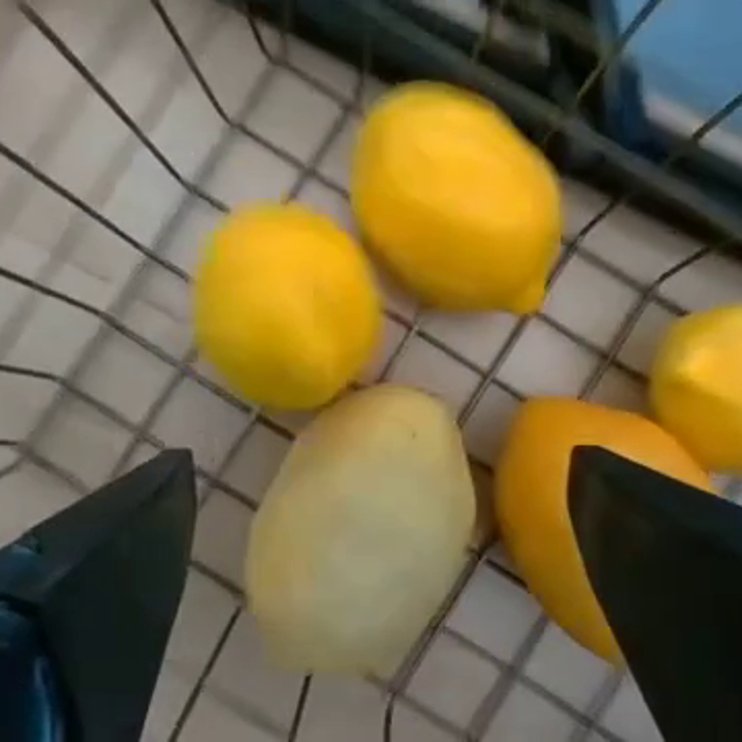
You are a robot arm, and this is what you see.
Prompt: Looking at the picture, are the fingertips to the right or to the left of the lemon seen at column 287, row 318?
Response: right

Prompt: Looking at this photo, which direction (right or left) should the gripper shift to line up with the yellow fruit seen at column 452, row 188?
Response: right

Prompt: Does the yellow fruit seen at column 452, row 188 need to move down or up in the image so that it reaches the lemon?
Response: down

